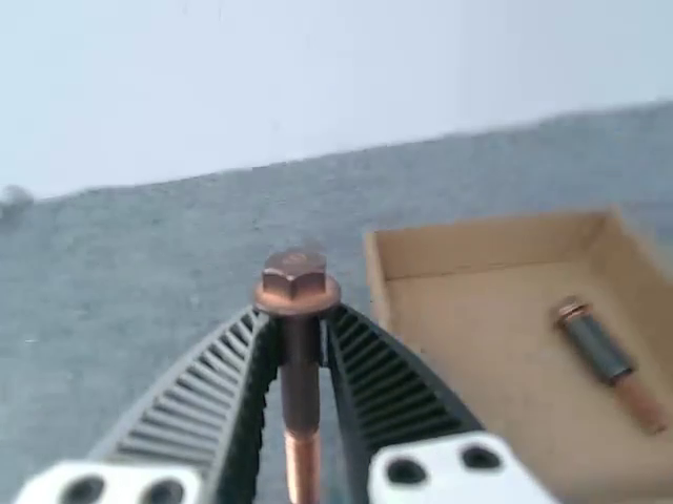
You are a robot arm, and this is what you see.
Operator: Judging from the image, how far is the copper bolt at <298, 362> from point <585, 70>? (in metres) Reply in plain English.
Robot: The straight-line distance between the copper bolt at <298, 362> and point <585, 70> is 0.390 m.
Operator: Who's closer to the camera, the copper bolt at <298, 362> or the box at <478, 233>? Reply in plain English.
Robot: Comparing the copper bolt at <298, 362> with the box at <478, 233>, the nearer to the camera is the copper bolt.
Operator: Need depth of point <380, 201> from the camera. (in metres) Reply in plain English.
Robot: The camera is separated from point <380, 201> by 0.332 m.
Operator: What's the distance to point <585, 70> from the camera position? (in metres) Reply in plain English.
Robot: Point <585, 70> lies at roughly 0.389 m from the camera.
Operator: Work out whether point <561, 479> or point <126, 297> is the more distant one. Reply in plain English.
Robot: Of point <561, 479> and point <126, 297>, the one with the larger depth is point <126, 297>.
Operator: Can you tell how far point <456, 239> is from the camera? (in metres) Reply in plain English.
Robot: The depth of point <456, 239> is 0.275 m.
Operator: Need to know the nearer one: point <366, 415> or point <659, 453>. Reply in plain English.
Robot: Of point <366, 415> and point <659, 453>, the lower depth value goes to point <366, 415>.
